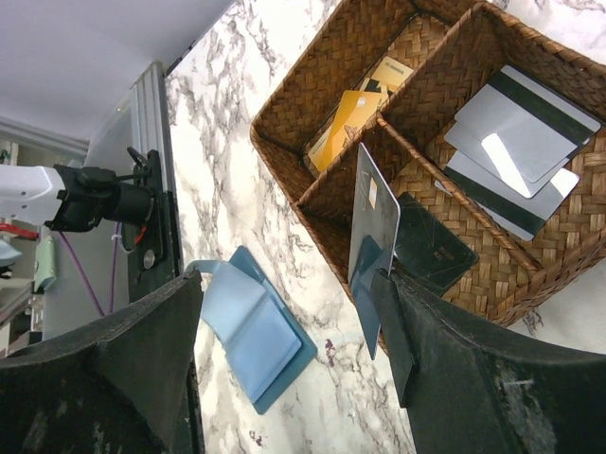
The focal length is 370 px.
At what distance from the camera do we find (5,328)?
96.4 cm

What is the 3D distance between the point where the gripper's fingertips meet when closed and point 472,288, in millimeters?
185

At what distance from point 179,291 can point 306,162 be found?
0.300 m

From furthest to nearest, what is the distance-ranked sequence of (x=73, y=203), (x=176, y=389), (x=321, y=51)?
(x=73, y=203), (x=321, y=51), (x=176, y=389)

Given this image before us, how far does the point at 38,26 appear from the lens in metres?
0.583

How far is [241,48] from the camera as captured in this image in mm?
523

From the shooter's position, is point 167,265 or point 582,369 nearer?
point 582,369

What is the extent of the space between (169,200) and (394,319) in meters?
0.509

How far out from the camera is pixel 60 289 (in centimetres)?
79.4

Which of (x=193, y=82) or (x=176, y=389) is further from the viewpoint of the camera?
(x=193, y=82)

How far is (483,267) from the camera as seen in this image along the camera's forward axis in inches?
10.86

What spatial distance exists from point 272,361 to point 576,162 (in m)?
0.311

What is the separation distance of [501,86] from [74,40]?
667mm

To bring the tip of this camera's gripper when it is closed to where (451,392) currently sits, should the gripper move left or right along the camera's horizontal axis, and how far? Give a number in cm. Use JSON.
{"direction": "right", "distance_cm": 3.7}

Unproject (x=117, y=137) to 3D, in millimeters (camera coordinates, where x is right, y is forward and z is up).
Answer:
(-376, 735, 184)

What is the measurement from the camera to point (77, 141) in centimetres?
81.6

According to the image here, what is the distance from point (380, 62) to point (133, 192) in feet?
1.293

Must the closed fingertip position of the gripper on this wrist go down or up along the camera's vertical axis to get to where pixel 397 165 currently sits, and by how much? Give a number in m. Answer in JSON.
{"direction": "up", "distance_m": 0.075}

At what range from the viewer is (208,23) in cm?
63.5

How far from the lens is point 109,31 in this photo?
24.26 inches

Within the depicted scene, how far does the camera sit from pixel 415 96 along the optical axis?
272 mm

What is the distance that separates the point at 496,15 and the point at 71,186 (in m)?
0.491

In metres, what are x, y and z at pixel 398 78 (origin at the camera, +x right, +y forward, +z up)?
(0.086, 0.346, 0.141)

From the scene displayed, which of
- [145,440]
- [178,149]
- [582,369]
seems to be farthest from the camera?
[178,149]

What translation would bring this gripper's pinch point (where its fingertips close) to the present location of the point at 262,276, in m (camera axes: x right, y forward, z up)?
(-0.042, 0.265, -0.033)

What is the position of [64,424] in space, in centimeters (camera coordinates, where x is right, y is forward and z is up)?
(-4.3, 6.6, -3.5)
